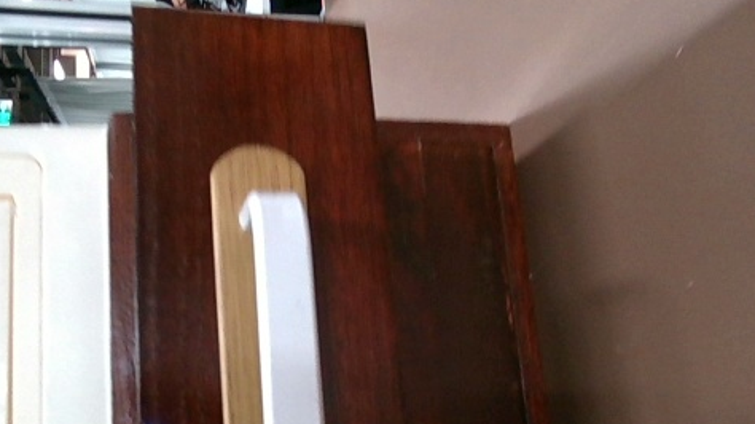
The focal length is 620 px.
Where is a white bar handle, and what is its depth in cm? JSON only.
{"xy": [292, 415], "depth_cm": 14.8}
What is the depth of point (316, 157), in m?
0.202
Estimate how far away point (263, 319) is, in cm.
15.3
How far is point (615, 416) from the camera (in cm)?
25.5
